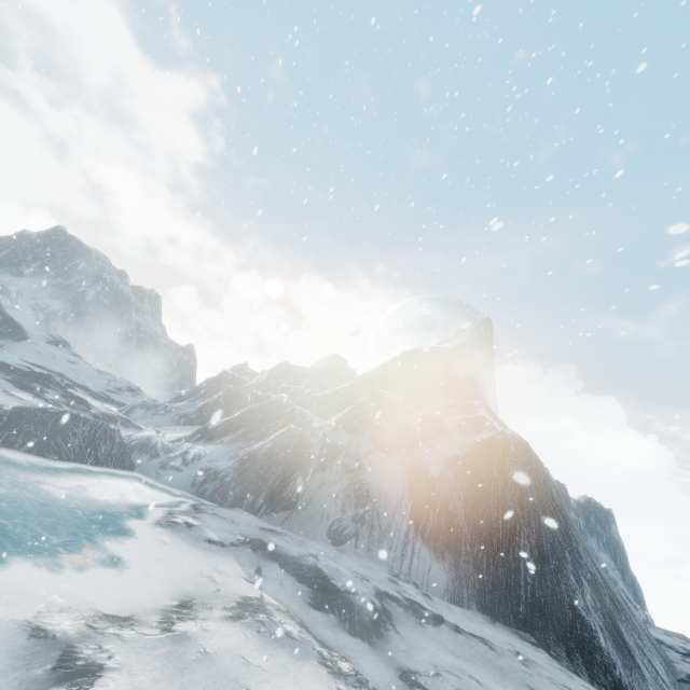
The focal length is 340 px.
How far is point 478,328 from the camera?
5391 centimetres

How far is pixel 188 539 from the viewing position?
29.6ft

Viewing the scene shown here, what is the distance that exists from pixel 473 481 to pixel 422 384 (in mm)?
22473

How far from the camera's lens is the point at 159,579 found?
663 cm

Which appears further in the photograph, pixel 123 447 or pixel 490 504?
pixel 490 504

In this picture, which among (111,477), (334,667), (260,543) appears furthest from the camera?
(111,477)

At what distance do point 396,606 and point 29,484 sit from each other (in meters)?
10.6

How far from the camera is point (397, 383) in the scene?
42.9 meters

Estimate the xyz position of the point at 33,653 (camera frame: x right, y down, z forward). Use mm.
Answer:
(-3347, 3324, 3713)

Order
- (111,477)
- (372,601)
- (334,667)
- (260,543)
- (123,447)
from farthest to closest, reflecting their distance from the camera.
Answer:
(123,447) → (111,477) → (260,543) → (372,601) → (334,667)

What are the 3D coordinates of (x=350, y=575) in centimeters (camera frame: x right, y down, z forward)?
(18, 704, 1055)

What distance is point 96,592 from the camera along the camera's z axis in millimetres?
5430

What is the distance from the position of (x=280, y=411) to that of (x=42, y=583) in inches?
622

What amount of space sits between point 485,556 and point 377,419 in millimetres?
10640

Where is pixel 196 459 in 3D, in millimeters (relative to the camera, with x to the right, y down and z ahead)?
(-6778, 5250, 15773)

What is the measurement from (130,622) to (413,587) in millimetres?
11368

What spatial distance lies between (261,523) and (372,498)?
256 inches

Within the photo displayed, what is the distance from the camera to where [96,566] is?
20.7ft

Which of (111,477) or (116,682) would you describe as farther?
(111,477)

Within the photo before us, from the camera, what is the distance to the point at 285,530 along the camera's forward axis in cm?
1479

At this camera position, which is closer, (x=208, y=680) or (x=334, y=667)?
(x=208, y=680)

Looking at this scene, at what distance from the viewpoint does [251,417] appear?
65.9 feet

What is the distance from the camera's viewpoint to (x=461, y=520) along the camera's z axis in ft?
60.2
